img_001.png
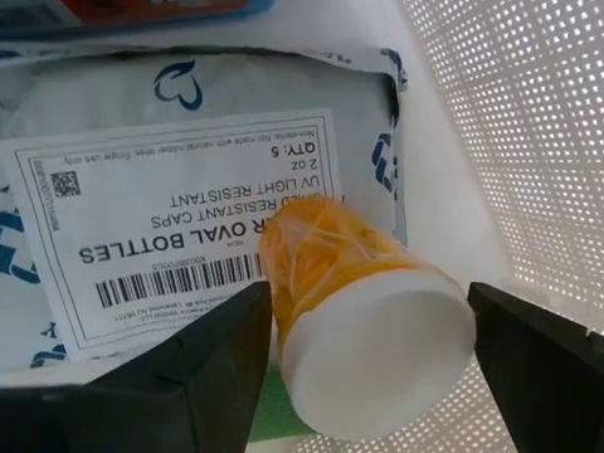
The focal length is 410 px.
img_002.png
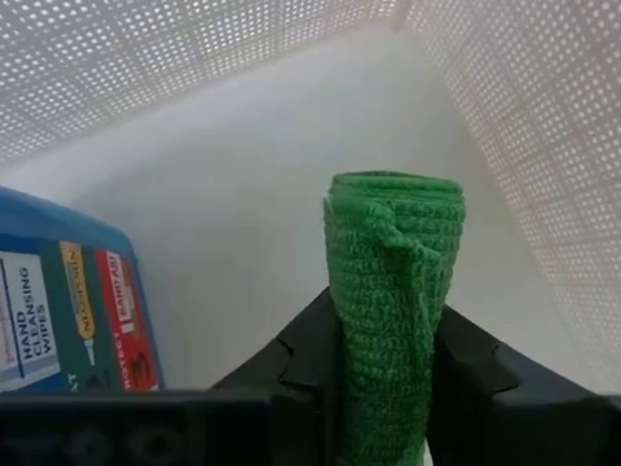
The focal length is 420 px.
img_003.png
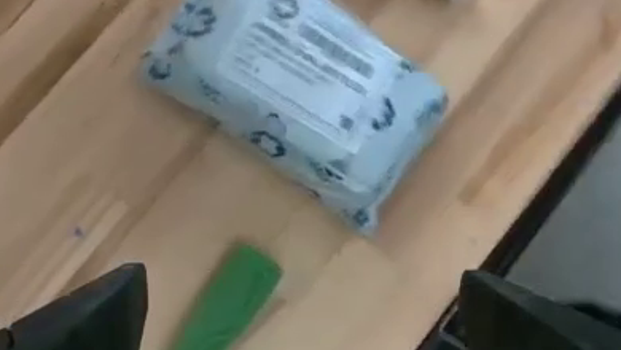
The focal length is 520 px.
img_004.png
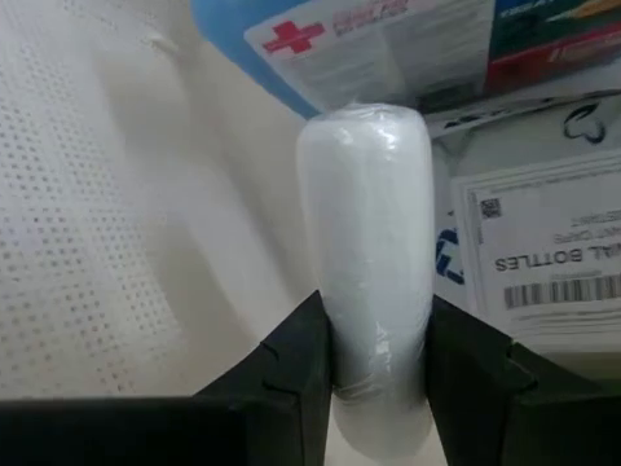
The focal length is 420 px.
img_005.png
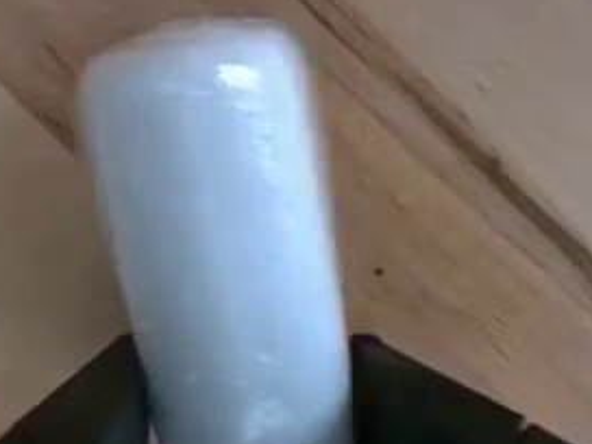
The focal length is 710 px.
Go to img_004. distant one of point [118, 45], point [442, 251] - Point [118, 45].
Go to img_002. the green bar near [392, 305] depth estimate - 7.6 centimetres.
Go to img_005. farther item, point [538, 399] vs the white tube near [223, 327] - Point [538, 399].
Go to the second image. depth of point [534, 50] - 16.1 centimetres.
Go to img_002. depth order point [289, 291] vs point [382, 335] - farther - Point [289, 291].
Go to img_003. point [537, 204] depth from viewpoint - 42.3 centimetres.
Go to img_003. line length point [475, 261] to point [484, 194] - 5.2 centimetres.
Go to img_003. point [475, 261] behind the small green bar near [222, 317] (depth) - 8.1 centimetres.
